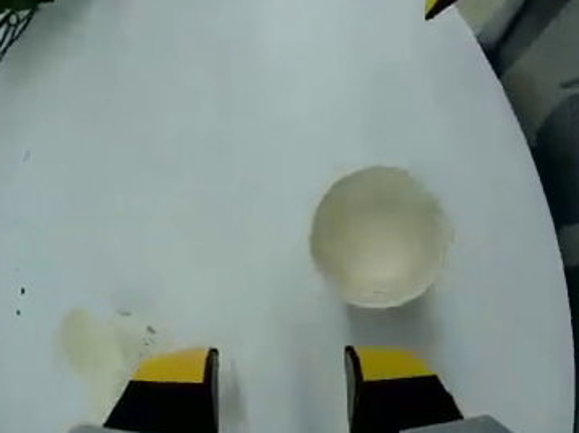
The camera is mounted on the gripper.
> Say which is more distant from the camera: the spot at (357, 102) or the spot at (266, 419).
spot at (357, 102)
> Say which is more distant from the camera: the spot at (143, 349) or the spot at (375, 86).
spot at (375, 86)
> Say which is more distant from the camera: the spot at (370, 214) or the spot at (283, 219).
spot at (283, 219)
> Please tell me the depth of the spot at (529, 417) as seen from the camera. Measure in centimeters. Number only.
20.2
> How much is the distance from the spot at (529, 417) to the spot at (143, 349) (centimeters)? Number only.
33.4
